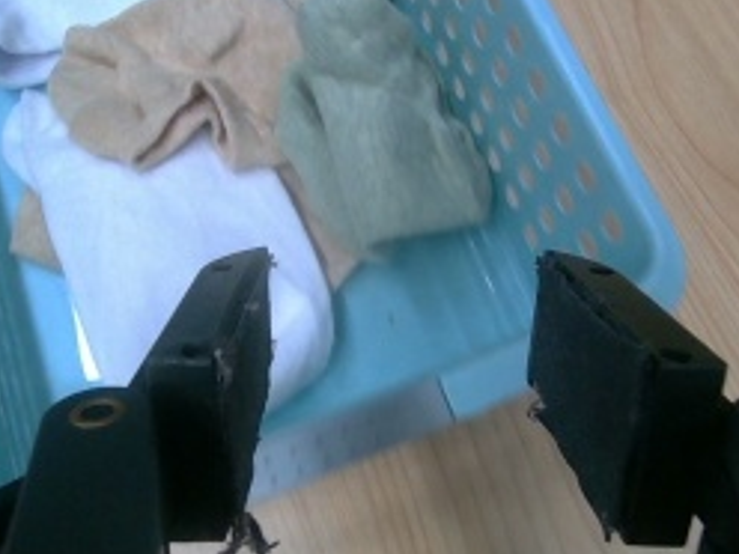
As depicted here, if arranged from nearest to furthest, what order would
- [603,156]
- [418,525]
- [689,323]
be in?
[603,156], [418,525], [689,323]

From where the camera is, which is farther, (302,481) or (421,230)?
(421,230)

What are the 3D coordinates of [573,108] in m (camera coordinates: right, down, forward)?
(0.053, -0.044, 0.170)

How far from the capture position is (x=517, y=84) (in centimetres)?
19.3

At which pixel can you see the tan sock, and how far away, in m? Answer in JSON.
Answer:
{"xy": [171, 81], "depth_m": 0.227}

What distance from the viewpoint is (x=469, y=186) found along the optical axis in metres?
0.209

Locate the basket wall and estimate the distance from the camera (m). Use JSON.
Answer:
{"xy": [588, 171], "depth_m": 0.174}

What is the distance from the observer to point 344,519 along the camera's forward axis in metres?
0.215

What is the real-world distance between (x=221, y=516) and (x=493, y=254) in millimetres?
176

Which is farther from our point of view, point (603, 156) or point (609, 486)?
point (603, 156)

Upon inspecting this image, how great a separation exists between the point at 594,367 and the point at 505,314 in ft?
0.495

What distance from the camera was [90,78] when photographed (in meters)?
0.235

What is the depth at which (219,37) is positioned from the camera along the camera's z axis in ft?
0.757

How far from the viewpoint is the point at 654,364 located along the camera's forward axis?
0.236ft

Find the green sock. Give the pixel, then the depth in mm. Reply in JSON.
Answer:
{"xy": [379, 141], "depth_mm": 191}

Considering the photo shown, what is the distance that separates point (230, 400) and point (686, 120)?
0.241 meters

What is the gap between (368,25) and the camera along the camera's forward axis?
19.2 cm

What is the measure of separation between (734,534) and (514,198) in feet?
0.544

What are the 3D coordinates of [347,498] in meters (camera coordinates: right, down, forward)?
(-0.008, 0.074, 0.217)

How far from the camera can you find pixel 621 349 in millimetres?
77
